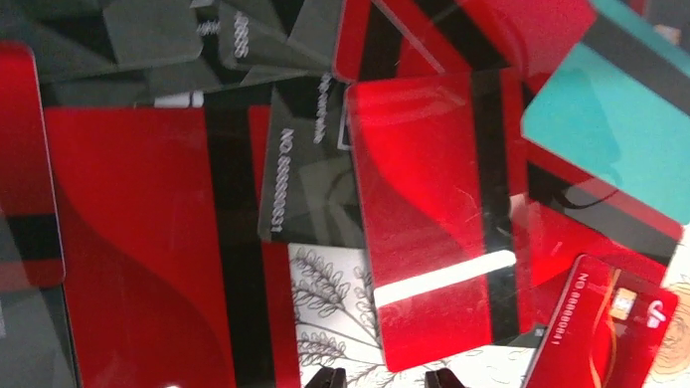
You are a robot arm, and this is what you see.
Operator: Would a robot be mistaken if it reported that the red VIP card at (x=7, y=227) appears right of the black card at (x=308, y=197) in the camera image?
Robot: yes
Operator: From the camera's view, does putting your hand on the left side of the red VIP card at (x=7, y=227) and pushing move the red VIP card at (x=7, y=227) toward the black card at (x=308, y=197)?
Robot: yes
